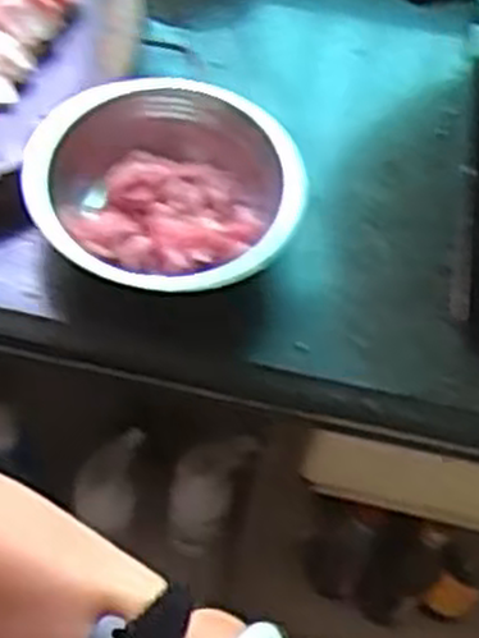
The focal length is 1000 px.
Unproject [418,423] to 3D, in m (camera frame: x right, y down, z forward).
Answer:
(0.108, 0.064, 0.629)

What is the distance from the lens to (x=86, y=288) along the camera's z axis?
0.64 m

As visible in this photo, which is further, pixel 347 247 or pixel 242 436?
pixel 242 436

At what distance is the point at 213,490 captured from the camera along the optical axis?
3.682 ft

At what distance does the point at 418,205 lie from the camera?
2.338 ft

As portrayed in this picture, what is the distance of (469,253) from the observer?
68.9cm

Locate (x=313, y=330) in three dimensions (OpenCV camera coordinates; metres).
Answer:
(0.045, 0.007, 0.634)

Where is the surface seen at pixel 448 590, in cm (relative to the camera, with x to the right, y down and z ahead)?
(23.8, 31.0, 119.7)

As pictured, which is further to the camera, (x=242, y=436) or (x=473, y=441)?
(x=242, y=436)

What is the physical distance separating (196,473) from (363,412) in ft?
1.66

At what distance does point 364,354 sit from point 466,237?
124mm

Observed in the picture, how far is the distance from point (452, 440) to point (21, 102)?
35.5 centimetres

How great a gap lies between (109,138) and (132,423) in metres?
0.49

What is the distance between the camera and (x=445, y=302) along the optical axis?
0.66 meters

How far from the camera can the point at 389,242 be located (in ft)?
2.22

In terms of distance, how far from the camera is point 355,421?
635 millimetres

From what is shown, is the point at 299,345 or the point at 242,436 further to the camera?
the point at 242,436

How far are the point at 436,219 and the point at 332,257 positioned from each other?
0.297ft

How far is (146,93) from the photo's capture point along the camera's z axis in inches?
26.23

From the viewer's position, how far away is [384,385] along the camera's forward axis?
0.63 metres

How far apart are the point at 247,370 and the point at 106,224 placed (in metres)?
0.14
